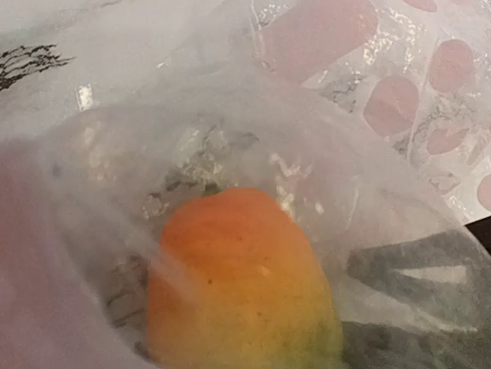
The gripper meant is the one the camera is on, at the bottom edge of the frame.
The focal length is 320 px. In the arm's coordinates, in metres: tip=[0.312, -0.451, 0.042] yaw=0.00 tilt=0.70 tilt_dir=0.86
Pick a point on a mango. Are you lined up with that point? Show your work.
Mango: at (255, 333)
Where the gripper would land if lowered straight down: (251, 359)
Error right in the picture ≈ -0.005 m
Error up in the picture ≈ 0.014 m
Picture right, in the arm's axes = (cos(yaw), sin(yaw)) = (cos(0.00), sin(0.00)) = (1.000, 0.000)
Picture up, in the arm's axes = (-sin(yaw), cos(yaw)) = (0.000, 1.000)
Move = error right × picture right + error up × picture up = -0.005 × (1.000, 0.000) + 0.014 × (0.000, 1.000) = (-0.005, 0.014) m
Target = tip + move = (0.312, -0.451) + (-0.005, 0.014) = (0.307, -0.437) m
Length of the move = √((-0.005)² + 0.014²) = 0.015 m
Lined up (within 0.02 m)? 0.015 < 0.02, so yes
